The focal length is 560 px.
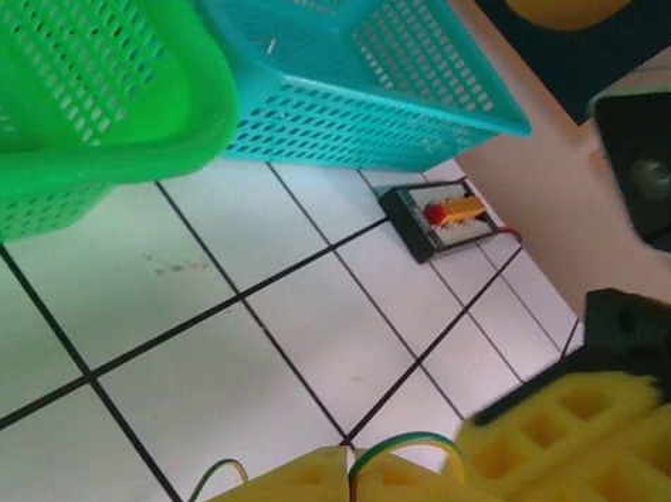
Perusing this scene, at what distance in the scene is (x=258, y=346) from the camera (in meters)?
0.305

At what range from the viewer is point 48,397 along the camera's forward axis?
0.729 feet

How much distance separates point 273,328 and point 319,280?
0.062 metres

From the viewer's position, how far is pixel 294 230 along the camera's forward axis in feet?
1.258

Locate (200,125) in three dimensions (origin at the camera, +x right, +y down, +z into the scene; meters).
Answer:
(-0.054, -0.050, 0.227)

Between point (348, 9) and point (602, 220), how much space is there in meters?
0.367

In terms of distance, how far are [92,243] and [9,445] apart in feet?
0.345

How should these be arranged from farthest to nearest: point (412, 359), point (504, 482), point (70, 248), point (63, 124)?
1. point (412, 359)
2. point (63, 124)
3. point (70, 248)
4. point (504, 482)

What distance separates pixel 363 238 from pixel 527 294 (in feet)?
0.731

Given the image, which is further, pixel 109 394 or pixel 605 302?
pixel 109 394

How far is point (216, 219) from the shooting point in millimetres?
342

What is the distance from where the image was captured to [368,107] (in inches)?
14.08

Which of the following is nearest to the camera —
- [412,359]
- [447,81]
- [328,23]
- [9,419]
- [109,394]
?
[9,419]

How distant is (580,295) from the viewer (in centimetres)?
66.7

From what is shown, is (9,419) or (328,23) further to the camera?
(328,23)

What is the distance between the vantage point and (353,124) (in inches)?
14.84

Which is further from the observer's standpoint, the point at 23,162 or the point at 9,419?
the point at 9,419

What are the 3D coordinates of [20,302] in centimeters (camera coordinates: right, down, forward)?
(-13.4, 2.2, 23.6)

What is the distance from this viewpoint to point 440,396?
383mm

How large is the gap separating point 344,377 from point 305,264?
0.265ft

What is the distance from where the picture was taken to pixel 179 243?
1.022 ft

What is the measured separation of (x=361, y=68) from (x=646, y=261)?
0.383 m

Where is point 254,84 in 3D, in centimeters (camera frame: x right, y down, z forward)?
(-4.0, -8.2, 27.9)
